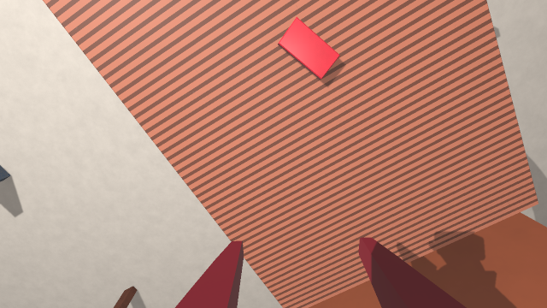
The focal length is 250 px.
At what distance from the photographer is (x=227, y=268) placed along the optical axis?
0.269ft

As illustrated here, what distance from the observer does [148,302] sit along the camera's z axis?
161.6 centimetres

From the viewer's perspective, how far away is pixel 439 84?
0.371 meters

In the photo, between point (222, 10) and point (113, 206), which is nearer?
point (222, 10)

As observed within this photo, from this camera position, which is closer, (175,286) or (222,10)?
(222,10)

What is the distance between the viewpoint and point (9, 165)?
1290 mm

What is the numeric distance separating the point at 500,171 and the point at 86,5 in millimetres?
682

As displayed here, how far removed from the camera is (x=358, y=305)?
534mm

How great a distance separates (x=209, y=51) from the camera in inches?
13.69

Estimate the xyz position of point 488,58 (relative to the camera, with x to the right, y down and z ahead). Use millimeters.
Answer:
(317, -140, 361)

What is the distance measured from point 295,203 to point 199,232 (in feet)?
3.901

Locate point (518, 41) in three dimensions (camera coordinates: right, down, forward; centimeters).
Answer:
(115.4, -53.0, 115.8)

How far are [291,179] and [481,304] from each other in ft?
1.292

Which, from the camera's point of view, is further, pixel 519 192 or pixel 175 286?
pixel 175 286

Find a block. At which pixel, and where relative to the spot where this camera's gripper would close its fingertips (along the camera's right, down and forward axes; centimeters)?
(308, 49), offset (3.7, -17.9, 23.2)

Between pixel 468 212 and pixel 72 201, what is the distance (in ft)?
5.724

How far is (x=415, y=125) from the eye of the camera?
390 millimetres

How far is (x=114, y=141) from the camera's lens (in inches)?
49.74
